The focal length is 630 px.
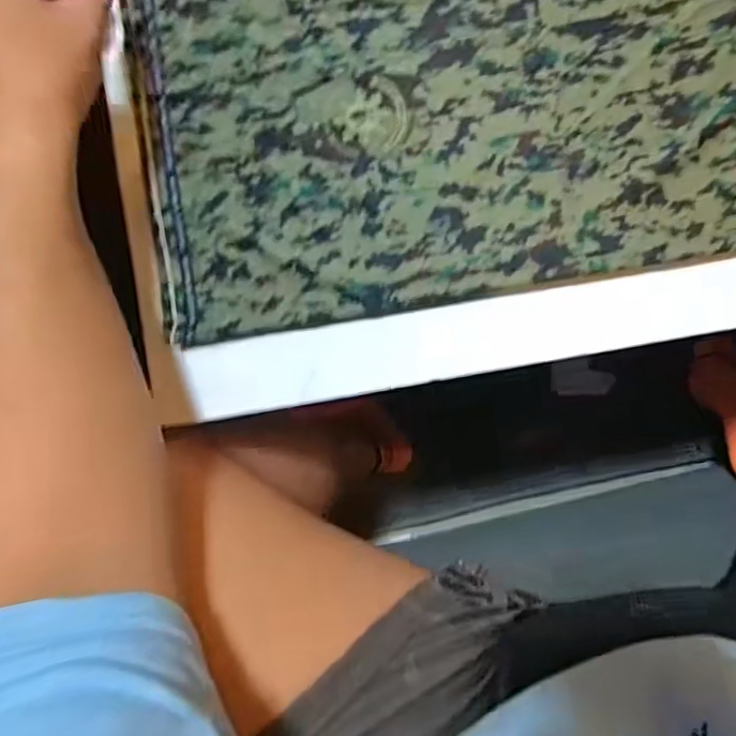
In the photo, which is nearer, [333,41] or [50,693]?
[50,693]

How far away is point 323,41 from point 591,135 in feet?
0.61

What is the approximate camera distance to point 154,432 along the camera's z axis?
0.36 metres

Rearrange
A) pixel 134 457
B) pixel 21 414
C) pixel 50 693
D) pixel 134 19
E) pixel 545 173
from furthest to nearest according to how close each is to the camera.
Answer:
pixel 134 19 > pixel 545 173 > pixel 134 457 > pixel 21 414 > pixel 50 693

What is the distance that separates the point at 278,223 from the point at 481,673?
0.995 feet

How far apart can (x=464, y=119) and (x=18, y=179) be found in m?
0.25

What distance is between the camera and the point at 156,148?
0.43 metres

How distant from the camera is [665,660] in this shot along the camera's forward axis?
0.29m

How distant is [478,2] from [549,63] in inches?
2.42

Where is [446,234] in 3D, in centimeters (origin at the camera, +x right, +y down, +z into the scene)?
(5.4, -8.8, 39.6)

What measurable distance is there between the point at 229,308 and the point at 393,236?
0.12 m

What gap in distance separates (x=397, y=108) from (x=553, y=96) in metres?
0.10

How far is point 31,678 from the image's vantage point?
0.27m

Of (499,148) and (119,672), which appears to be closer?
(119,672)

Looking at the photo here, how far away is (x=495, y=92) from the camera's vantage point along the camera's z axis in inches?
15.27

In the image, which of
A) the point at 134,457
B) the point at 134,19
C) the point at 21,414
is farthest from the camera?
the point at 134,19

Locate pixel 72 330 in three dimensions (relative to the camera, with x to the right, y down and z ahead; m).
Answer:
(-0.138, -0.021, 0.332)

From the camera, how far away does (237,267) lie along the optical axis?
424mm

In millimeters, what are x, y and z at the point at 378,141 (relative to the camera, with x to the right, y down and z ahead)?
(11, -148, 402)

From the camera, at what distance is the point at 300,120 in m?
0.41

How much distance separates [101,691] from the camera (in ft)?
0.87

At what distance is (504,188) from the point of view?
1.277 feet

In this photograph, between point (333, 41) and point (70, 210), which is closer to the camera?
point (70, 210)
